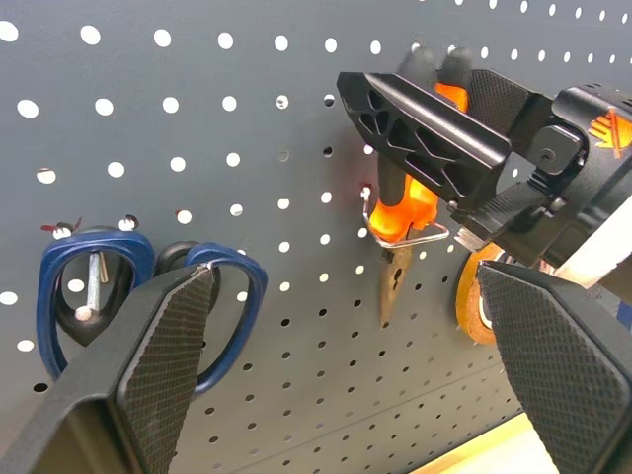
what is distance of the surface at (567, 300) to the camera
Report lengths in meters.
Depth: 0.074 meters.
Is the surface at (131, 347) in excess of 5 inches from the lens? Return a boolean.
False
